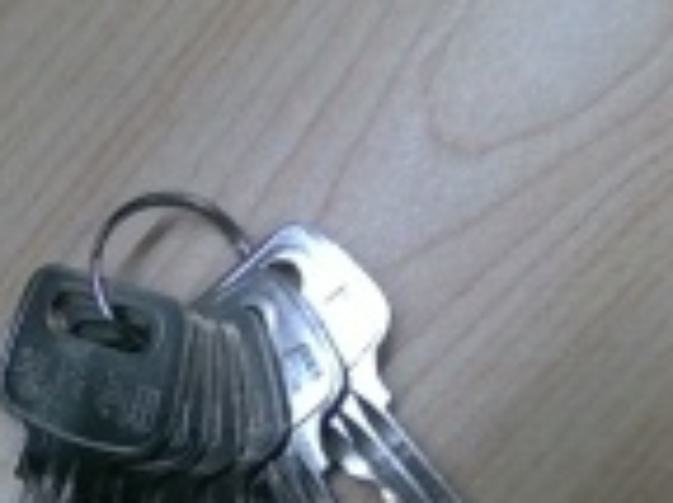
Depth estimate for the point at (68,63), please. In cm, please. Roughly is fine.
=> 13
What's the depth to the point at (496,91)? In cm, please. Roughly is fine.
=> 13
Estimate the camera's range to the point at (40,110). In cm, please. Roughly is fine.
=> 13
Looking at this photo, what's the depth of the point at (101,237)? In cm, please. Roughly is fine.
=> 12
